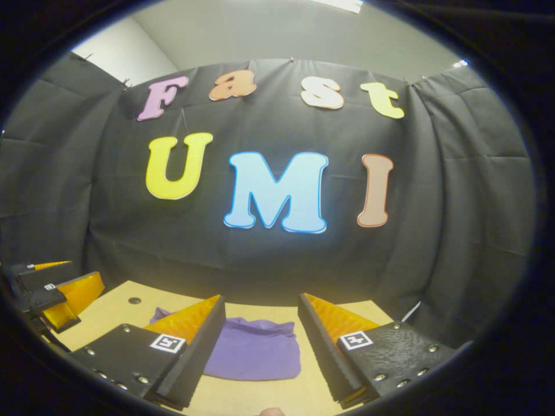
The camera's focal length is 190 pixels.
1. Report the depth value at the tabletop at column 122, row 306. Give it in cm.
Roughly 38.4 cm
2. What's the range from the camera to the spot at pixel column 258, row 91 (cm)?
Roughly 63.9 cm
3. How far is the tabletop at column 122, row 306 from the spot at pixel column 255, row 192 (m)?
Roughly 0.682 m
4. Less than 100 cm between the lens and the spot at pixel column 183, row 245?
Yes
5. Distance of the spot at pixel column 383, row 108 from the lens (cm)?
Roughly 62.1 cm
